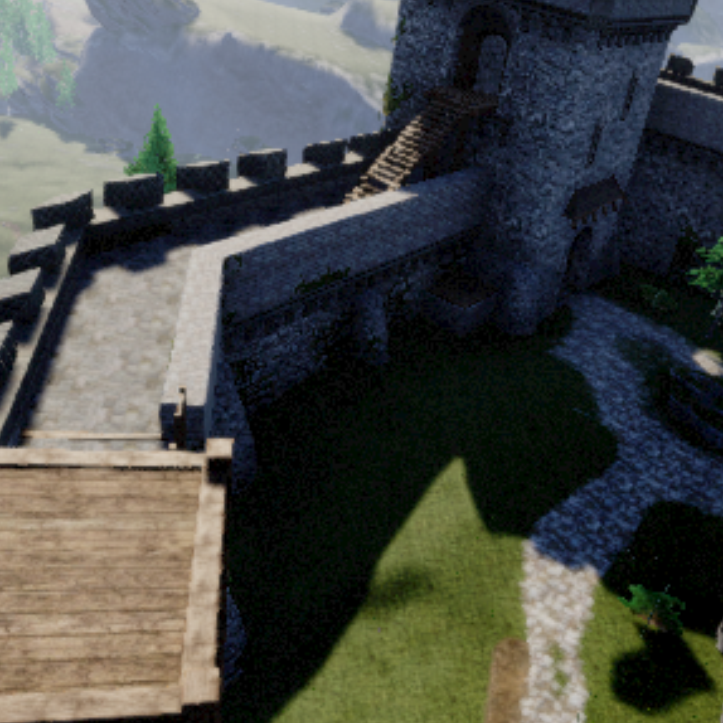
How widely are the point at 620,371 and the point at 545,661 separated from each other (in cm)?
1779

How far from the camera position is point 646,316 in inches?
1640

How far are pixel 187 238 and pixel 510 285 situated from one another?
1587cm

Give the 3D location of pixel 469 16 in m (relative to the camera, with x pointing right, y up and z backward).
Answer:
(5.05, 15.46, -36.24)

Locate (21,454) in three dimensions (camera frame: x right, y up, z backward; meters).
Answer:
(-3.41, -0.96, -8.69)

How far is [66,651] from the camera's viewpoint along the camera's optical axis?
6.78 metres

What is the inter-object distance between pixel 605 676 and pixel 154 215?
67.5ft

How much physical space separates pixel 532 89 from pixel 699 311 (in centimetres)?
1673

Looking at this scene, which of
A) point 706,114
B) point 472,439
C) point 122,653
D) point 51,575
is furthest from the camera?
point 706,114

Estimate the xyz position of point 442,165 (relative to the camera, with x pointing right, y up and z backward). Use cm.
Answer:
(413, 954, -3928)

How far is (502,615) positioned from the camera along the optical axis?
2363 cm

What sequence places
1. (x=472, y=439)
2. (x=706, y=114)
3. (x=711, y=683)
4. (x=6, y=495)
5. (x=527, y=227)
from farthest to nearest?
(x=706, y=114)
(x=527, y=227)
(x=472, y=439)
(x=711, y=683)
(x=6, y=495)

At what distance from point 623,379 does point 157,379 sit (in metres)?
22.1

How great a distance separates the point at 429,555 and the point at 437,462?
451 cm

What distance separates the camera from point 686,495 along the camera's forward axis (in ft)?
92.5

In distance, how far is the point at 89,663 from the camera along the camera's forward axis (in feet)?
22.0

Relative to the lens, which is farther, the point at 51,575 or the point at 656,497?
the point at 656,497

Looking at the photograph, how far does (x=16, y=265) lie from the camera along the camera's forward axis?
2350 centimetres

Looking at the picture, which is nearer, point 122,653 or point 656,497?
point 122,653

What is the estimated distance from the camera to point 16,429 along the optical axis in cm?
1883

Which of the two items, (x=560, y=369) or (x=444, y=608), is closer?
(x=444, y=608)

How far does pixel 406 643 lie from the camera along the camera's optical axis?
2364 centimetres

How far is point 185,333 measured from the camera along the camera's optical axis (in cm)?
2181
